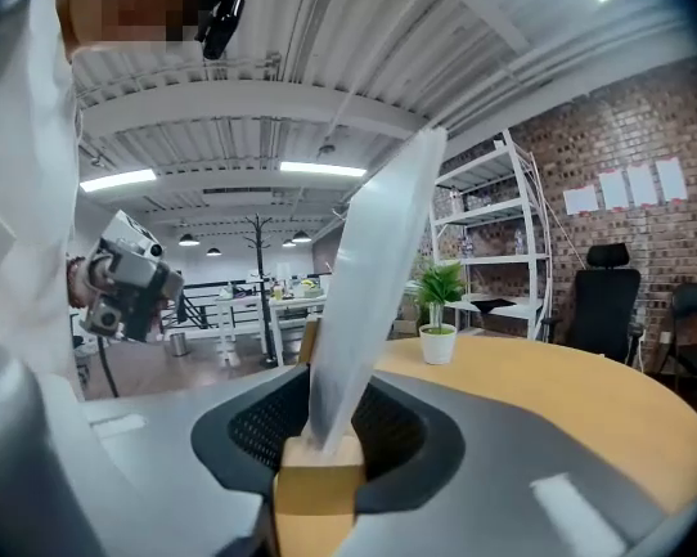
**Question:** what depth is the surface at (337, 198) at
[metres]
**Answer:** About 4.657 metres.

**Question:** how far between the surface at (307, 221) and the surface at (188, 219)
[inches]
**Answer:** About 135.6 inches.

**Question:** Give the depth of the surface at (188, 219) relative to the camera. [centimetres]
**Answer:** About 423.9 centimetres.

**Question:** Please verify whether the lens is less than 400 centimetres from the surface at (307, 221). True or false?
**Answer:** False.

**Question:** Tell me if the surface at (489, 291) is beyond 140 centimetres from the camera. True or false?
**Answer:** True.

